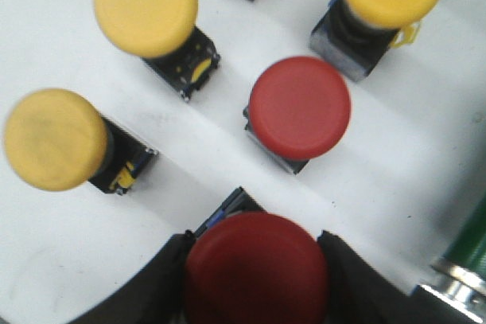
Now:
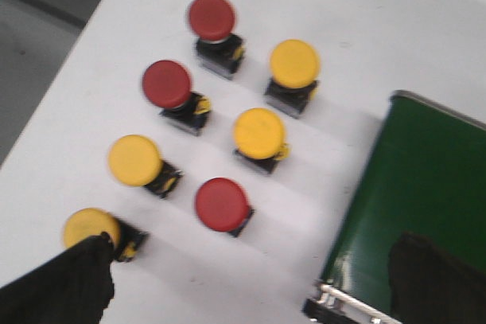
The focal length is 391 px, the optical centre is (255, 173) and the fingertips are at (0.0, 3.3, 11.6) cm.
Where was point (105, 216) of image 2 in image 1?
[84, 108]
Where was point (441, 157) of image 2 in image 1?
out of view
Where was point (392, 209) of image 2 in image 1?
out of view
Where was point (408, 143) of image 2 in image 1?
out of view
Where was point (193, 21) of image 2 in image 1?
out of view
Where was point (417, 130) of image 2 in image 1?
out of view
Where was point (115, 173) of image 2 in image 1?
[108, 29]
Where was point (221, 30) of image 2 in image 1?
out of view
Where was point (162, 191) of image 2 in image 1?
[188, 83]
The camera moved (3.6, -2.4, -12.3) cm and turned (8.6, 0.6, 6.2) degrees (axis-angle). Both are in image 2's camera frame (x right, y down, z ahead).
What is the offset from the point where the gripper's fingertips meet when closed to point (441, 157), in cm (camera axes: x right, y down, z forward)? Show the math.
Match in image 1: out of view, so can't triangulate
Depth ~ 27.9 cm
Right of the camera = (x - centre x) * depth / focal length = (441 - 255) * 27.9 / 391 = 13.3 cm
Down from the camera = (y - centre y) * depth / focal length = (157 - 173) * 27.9 / 391 = -1.1 cm
From the fingertips = (right, down, depth) - fingertips = (13.3, -1.1, 27.9) - (0.0, 3.3, 11.6) = (13.3, -4.4, 16.3) cm
Would closing now pinch that exact spot? no
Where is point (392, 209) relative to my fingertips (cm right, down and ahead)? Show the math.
Match in image 1: out of view, so can't triangulate
Depth ~ 27.3 cm
Right of the camera = (x - centre x) * depth / focal length = (392 - 255) * 27.3 / 391 = 9.6 cm
Down from the camera = (y - centre y) * depth / focal length = (209 - 173) * 27.3 / 391 = 2.5 cm
From the fingertips = (right, down, depth) - fingertips = (9.6, 2.5, 27.3) - (0.0, 3.3, 11.6) = (9.6, -0.8, 15.7) cm
Would closing now pinch that exact spot? no
